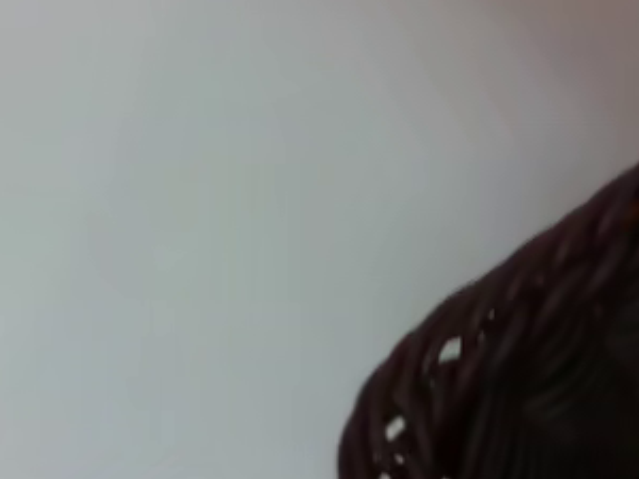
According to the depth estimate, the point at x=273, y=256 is 0.349 meters from the camera.
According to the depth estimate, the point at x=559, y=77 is 0.343 meters from the camera.
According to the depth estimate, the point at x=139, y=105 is 0.379 meters from the camera.
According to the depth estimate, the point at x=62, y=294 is 0.363 meters from the camera.
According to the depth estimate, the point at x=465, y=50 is 0.354 meters from the camera.
